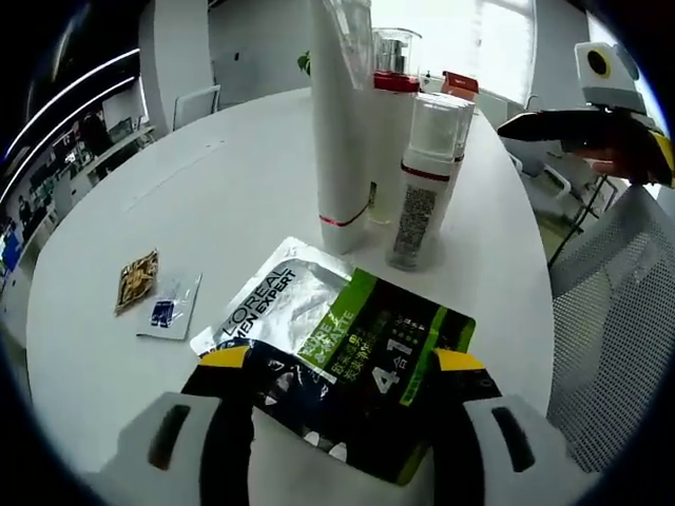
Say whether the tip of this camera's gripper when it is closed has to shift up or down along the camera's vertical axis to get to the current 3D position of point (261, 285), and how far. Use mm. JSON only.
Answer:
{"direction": "up", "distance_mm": 27}

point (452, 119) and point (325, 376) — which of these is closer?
point (452, 119)

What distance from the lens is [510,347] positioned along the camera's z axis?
11.9 cm

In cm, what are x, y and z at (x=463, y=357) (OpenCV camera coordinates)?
(5.9, 5.2, 8.9)

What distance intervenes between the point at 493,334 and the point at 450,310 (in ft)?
0.134

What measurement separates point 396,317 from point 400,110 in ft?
0.453

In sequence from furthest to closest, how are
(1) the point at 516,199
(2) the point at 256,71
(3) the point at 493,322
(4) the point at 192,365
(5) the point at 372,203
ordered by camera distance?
(2) the point at 256,71, (1) the point at 516,199, (5) the point at 372,203, (3) the point at 493,322, (4) the point at 192,365

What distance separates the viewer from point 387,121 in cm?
13.2

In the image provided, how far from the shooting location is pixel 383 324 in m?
0.134

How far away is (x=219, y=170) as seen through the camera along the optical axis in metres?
0.296

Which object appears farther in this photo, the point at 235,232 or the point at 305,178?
the point at 305,178

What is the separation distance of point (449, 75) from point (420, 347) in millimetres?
1175

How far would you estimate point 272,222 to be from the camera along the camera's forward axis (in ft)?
0.676

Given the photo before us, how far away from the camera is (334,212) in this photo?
0.149 metres

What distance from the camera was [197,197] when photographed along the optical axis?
9.67 inches

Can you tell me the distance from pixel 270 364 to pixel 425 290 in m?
0.118

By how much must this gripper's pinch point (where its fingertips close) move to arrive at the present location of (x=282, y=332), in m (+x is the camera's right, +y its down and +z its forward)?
(-0.035, -0.001, 0.004)

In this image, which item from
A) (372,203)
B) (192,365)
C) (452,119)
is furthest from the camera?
(372,203)

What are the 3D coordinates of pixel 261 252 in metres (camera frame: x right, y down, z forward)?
(-0.069, 0.000, 0.180)

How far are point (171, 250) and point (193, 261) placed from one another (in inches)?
1.71

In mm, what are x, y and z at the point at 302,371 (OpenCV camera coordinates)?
(-23, 67, 112)

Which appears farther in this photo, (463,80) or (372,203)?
(463,80)

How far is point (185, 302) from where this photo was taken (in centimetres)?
14.3

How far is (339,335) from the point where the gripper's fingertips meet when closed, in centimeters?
0.4

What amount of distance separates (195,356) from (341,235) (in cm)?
13.9

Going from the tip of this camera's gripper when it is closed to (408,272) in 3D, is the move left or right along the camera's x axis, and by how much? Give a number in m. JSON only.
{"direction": "right", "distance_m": 0.053}

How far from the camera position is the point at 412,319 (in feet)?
0.446
